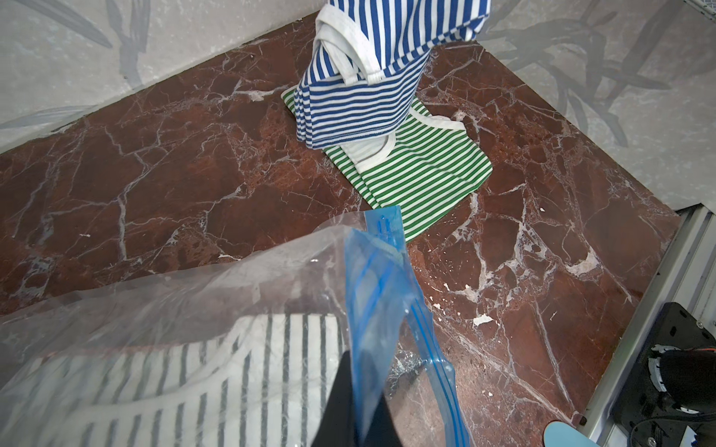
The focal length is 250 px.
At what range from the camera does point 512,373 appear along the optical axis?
0.31 meters

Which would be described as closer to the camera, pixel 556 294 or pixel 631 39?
pixel 556 294

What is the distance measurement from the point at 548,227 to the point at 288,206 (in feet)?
1.30

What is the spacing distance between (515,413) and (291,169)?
0.41 meters

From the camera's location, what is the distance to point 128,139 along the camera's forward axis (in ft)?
1.13

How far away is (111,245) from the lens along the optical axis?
11.74 inches

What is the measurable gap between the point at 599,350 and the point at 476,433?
206 mm

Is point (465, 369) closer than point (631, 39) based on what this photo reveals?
Yes

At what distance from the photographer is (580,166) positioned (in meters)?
0.44

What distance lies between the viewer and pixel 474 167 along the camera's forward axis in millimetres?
393

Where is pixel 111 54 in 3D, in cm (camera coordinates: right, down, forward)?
(-34.3, -21.9, 35.0)

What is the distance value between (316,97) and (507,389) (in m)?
0.39

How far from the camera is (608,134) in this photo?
48.7 cm

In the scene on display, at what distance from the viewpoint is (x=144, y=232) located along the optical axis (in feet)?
1.01

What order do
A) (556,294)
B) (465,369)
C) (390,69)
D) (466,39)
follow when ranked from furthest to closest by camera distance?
(556,294), (465,369), (390,69), (466,39)

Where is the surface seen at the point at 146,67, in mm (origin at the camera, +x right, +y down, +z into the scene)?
(-325, -223, 387)

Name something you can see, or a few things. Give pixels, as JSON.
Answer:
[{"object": "black-and-white striped garment", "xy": [155, 386]}]

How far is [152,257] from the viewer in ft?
0.98
